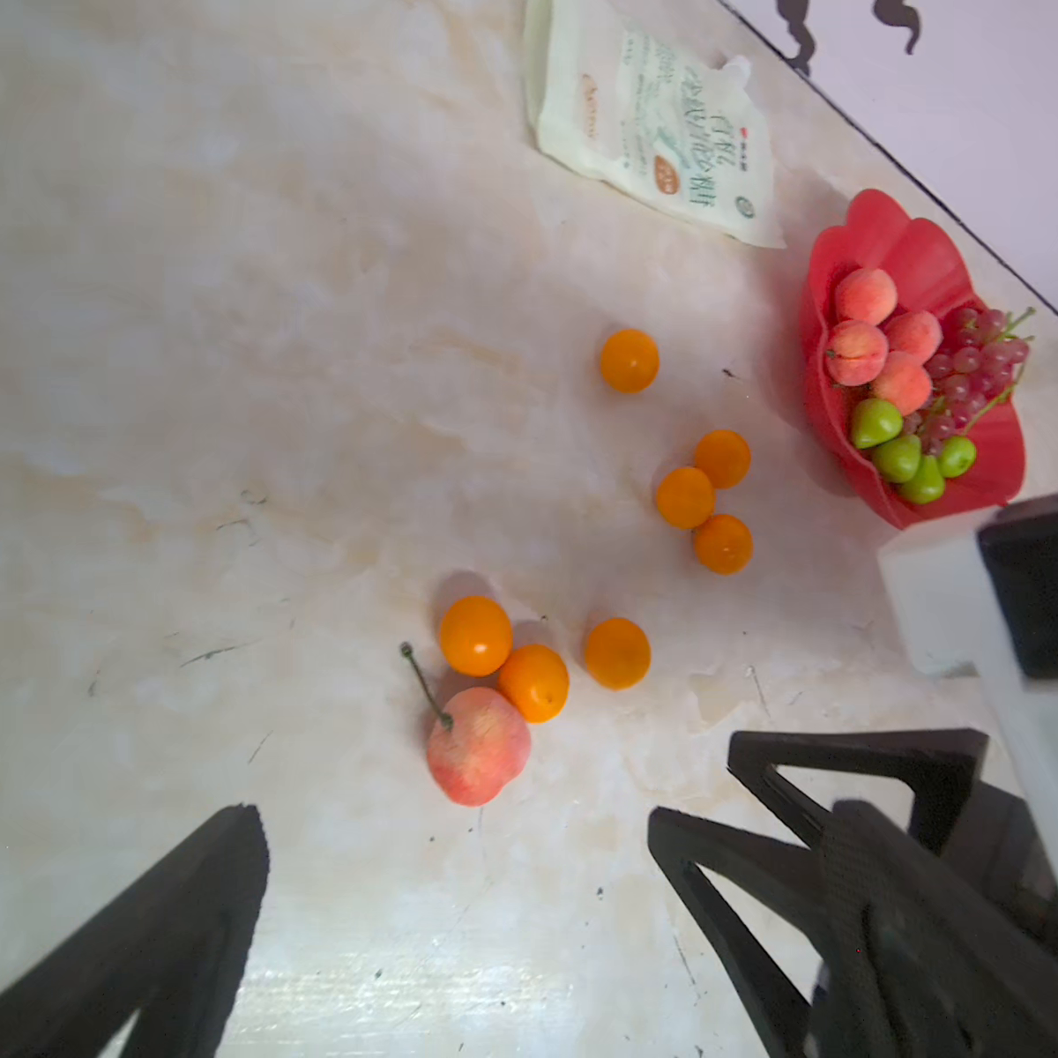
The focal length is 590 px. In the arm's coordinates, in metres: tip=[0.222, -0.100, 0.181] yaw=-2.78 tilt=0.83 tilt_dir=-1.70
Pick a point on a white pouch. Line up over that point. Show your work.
White pouch: at (651, 122)
Where the gripper would land: (337, 734)
Error right in the picture ≈ 0.171 m
Error up in the picture ≈ 0.350 m
Picture right, in the arm's axes = (cos(yaw), sin(yaw)) = (cos(-2.78), sin(-2.78)) = (-0.935, -0.354)
Picture up, in the arm's axes = (-sin(yaw), cos(yaw)) = (0.354, -0.935)
Move = error right * picture right + error up * picture up = 0.171 * (-0.935, -0.354) + 0.350 * (0.354, -0.935) = (-0.036, -0.388) m
New position = tip + move = (0.222, -0.100) + (-0.036, -0.388) = (0.186, -0.488) m
Length of the move = sqrt((-0.036)^2 + (-0.388)^2) = 0.390 m
Lined up before the move (within 0.02 m)? 0.390 >= 0.02, so no
